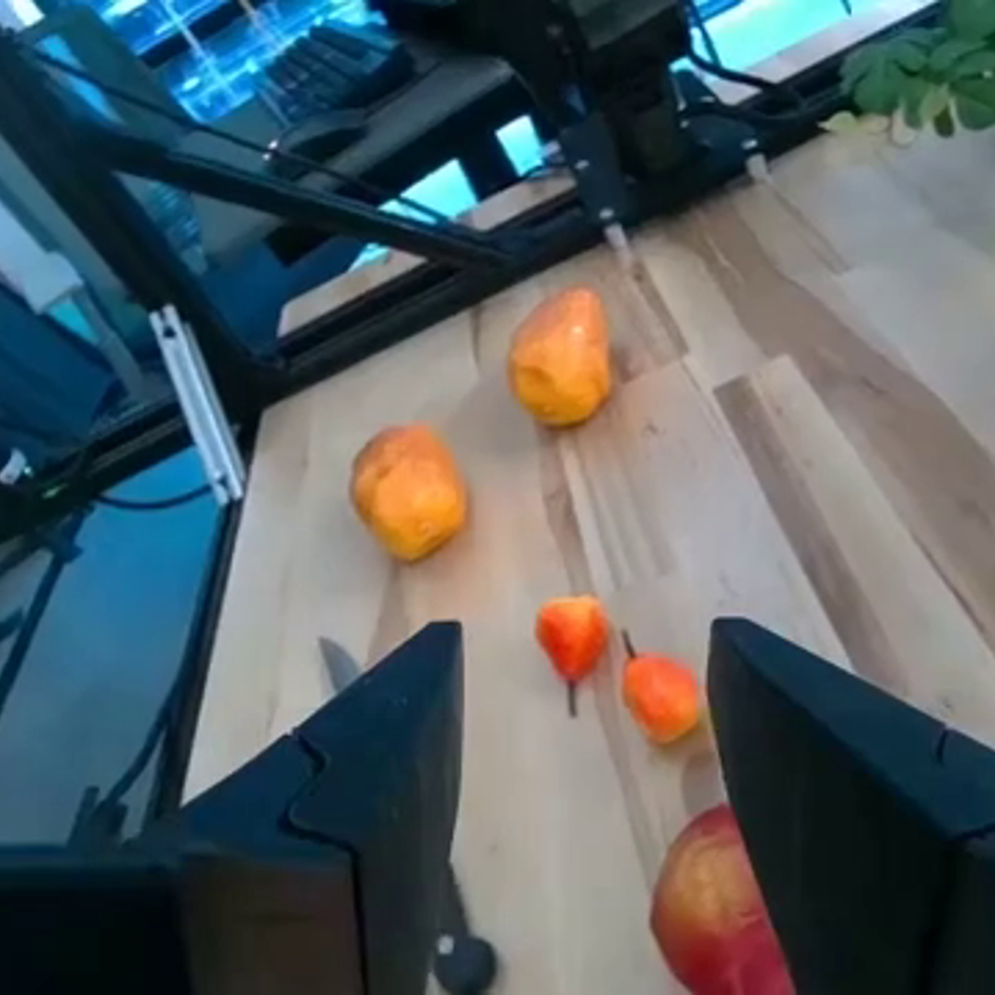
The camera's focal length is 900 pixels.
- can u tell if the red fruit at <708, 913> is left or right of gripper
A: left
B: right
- B
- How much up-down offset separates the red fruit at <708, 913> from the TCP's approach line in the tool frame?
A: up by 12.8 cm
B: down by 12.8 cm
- B
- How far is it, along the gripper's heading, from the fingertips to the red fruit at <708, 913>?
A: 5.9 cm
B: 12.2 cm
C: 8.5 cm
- C
